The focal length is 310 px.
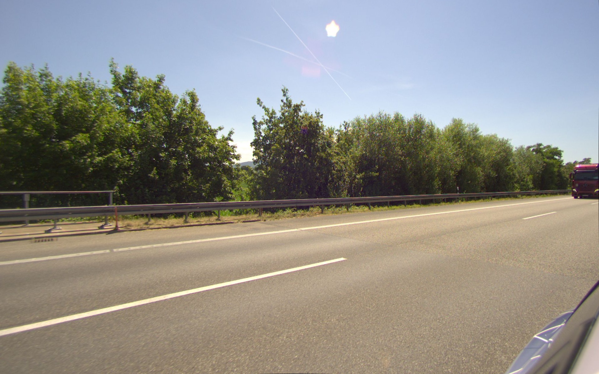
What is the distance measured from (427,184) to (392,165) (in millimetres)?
5517

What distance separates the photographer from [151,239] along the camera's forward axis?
845cm

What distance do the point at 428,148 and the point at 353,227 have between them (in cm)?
2137

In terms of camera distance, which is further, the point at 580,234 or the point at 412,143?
the point at 412,143

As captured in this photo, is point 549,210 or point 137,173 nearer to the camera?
point 137,173

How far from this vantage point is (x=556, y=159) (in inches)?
2004

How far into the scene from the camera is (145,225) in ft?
34.0

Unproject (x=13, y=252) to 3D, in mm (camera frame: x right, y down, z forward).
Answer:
(-6189, 1462, 6804)

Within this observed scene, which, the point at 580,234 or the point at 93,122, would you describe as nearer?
the point at 580,234

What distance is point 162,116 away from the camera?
15203mm

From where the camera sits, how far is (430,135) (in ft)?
89.3

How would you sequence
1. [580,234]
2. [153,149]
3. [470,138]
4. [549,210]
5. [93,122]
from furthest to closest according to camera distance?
[470,138] > [549,210] > [153,149] > [93,122] > [580,234]

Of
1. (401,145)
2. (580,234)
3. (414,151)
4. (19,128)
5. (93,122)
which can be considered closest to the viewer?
(580,234)

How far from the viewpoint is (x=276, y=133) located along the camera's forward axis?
2102 cm

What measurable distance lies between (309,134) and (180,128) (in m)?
8.28

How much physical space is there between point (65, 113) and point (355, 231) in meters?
12.1

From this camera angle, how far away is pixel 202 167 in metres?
17.6

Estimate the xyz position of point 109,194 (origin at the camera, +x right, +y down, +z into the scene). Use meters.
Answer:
(-8.01, 0.45, 13.38)

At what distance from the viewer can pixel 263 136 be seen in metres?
21.2

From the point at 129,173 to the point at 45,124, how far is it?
3.47 metres

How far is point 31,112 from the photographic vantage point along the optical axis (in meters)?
11.6

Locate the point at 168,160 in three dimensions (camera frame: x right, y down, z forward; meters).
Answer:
(-6.20, -1.07, 15.12)

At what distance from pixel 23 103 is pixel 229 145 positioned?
9892 millimetres
